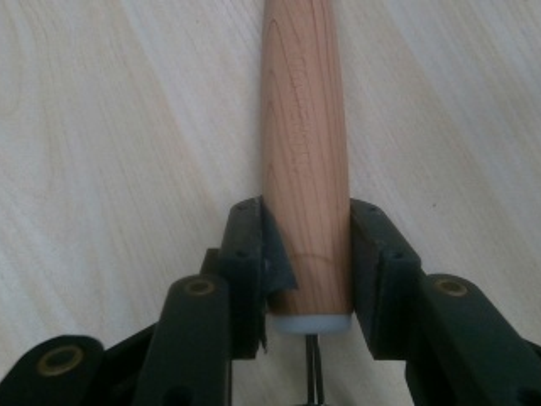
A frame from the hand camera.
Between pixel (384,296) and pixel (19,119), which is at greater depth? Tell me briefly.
Pixel (19,119) is deeper.
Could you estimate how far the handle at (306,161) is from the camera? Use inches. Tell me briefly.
Depth: 3.2 inches.
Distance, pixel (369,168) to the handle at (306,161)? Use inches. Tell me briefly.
That's roughly 1.7 inches.
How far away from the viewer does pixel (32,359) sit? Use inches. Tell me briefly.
Roughly 2.1 inches from the viewpoint.
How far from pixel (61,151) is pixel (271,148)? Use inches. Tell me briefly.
Looks like 2.9 inches.
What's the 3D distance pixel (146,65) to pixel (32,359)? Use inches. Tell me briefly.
roughly 3.9 inches
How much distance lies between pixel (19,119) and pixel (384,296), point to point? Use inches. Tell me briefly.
Roughly 4.9 inches.
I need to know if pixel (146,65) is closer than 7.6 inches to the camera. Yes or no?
yes
